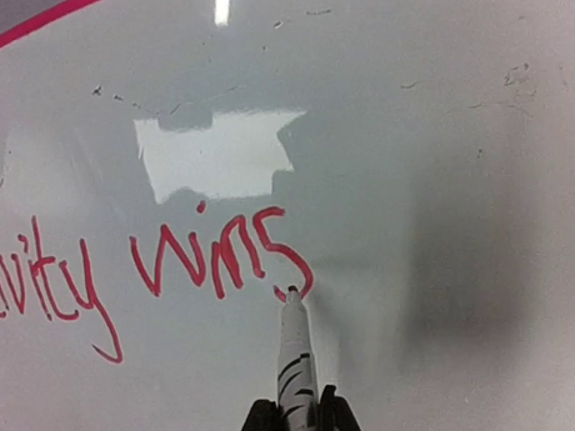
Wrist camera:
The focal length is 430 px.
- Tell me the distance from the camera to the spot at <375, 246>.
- 6.1 inches.
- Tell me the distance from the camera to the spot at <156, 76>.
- 5.7 inches.
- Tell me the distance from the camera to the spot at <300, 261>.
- 6.3 inches.
